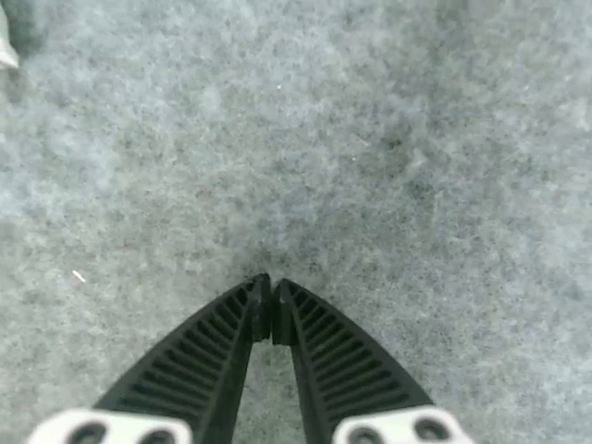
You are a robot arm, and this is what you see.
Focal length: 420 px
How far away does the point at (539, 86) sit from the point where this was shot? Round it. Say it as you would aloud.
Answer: thirteen centimetres
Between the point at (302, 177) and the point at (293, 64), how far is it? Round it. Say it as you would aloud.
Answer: three centimetres
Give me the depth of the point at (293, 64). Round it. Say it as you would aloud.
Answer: twelve centimetres
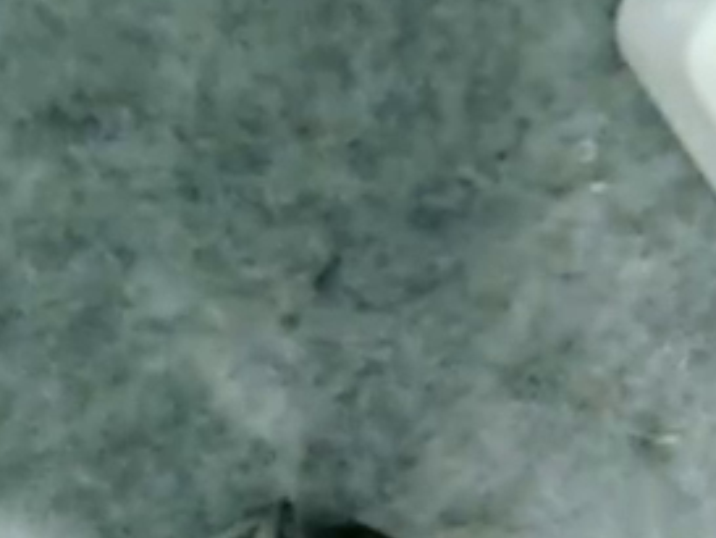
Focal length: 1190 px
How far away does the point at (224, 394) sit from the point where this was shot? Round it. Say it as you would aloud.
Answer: ten centimetres
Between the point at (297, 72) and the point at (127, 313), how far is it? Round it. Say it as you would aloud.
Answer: two centimetres
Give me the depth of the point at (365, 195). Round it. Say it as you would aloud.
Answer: nine centimetres
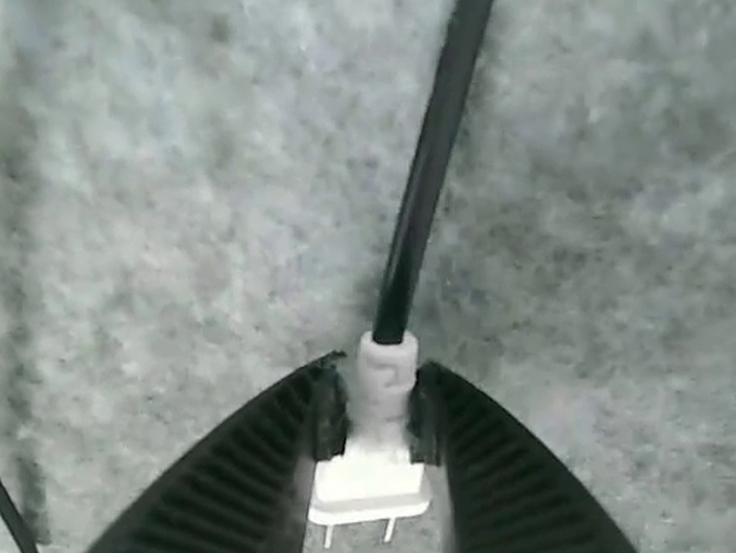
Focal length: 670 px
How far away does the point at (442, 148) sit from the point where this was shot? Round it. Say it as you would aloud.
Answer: eleven centimetres
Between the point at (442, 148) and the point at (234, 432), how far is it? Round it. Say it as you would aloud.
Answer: six centimetres
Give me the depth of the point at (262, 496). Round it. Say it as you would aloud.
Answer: nine centimetres
